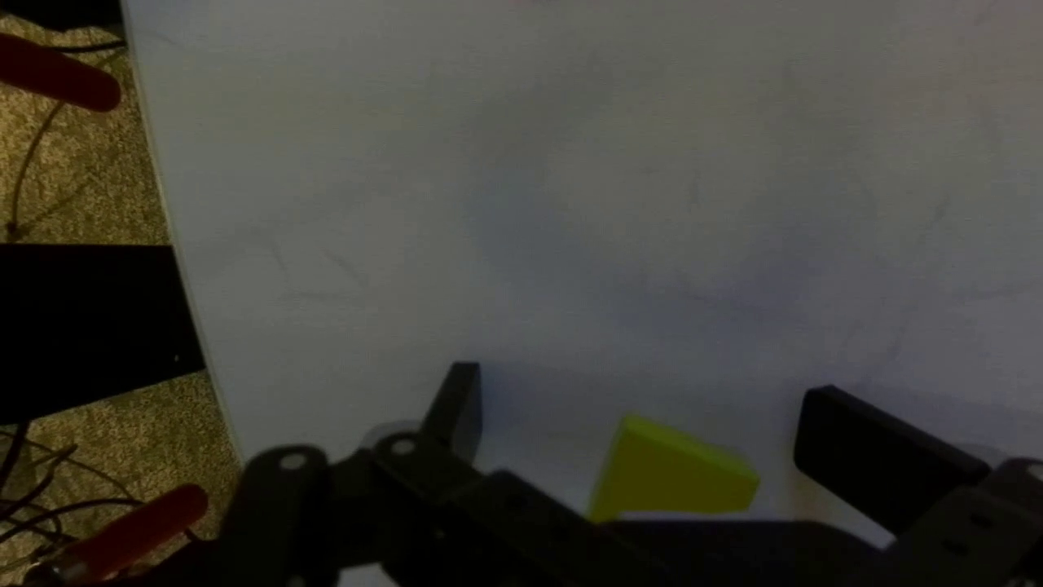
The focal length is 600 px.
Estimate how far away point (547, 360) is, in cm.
15.4
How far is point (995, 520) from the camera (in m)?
0.093
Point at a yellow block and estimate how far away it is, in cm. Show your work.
Pixel: (668, 474)
Edge pixels: (605, 464), (728, 511)
Span in the image = sqrt((728 - 605)**2 + (511 - 464)**2) = 132 px
Physical span ~ 3.1 cm
Depth = focal length * physical span / span in the image = 600 * 3.1 / 132 = 14.1 cm
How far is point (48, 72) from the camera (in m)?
0.279
